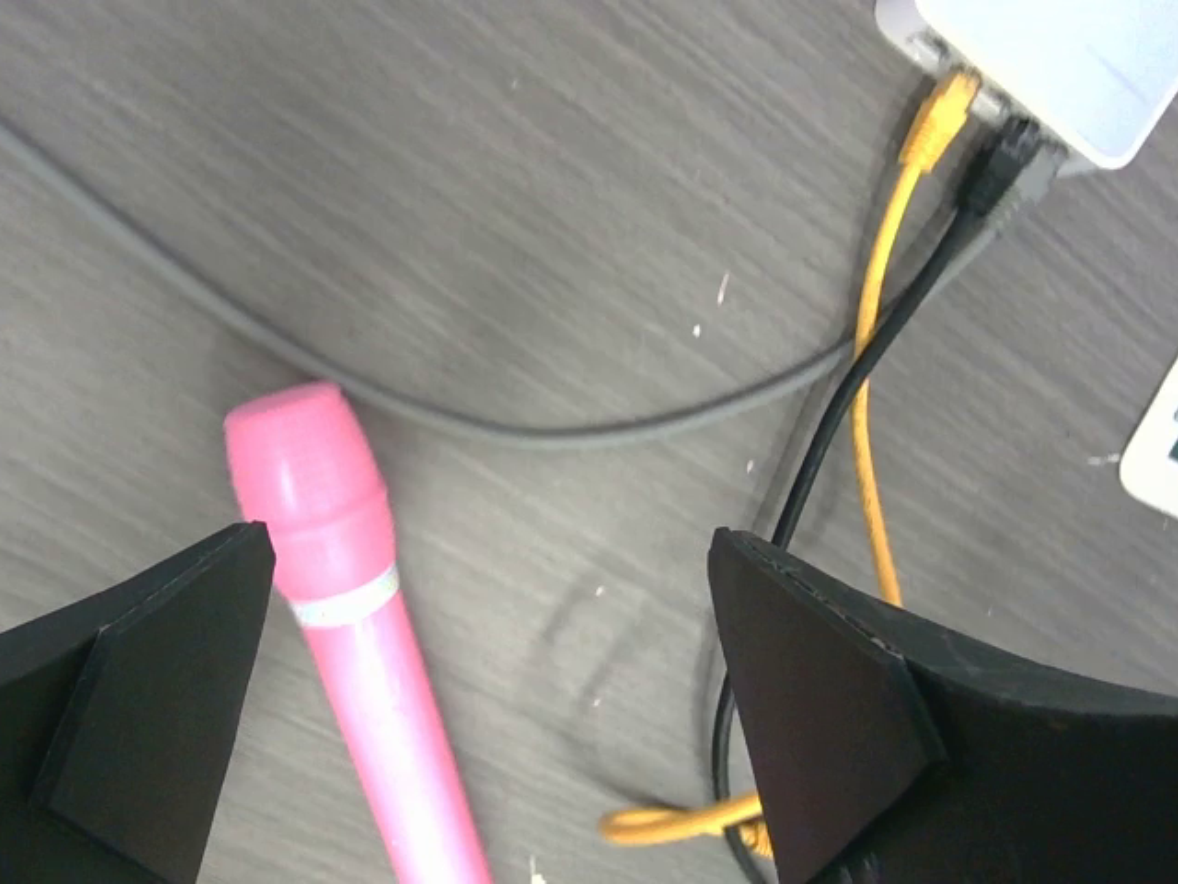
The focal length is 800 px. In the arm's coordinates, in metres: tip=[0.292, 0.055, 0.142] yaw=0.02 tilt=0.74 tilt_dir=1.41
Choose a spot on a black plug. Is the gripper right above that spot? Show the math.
Black plug: at (998, 172)
Where the gripper would land: (430, 440)
Error right in the picture: about 0.199 m
Error up in the picture: about 0.093 m
Picture right, in the arm's axes = (cos(yaw), sin(yaw)) = (cos(0.02), sin(0.02)) = (1.000, 0.020)
Picture up, in the arm's axes = (-sin(yaw), cos(yaw)) = (-0.020, 1.000)
Move = error right * picture right + error up * picture up = 0.199 * (1.000, 0.020) + 0.093 * (-0.020, 1.000) = (0.197, 0.097) m
New position = tip + move = (0.292, 0.055) + (0.197, 0.097) = (0.489, 0.152) m
Length of the move = sqrt(0.197^2 + 0.097^2) = 0.220 m
Lined up (within 0.02 m)? 0.220 >= 0.02, so no
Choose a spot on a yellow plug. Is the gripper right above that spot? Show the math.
Yellow plug: at (941, 115)
Where the gripper would land: (430, 440)
Error right in the picture: about 0.173 m
Error up in the picture: about 0.111 m
Picture right, in the arm's axes = (cos(yaw), sin(yaw)) = (cos(0.02), sin(0.02)) = (1.000, 0.020)
Picture up, in the arm's axes = (-sin(yaw), cos(yaw)) = (-0.020, 1.000)
Move = error right * picture right + error up * picture up = 0.173 * (1.000, 0.020) + 0.111 * (-0.020, 1.000) = (0.171, 0.114) m
New position = tip + move = (0.292, 0.055) + (0.171, 0.114) = (0.463, 0.169) m
Length of the move = sqrt(0.171^2 + 0.114^2) = 0.206 m
Lined up (within 0.02 m)? 0.206 >= 0.02, so no
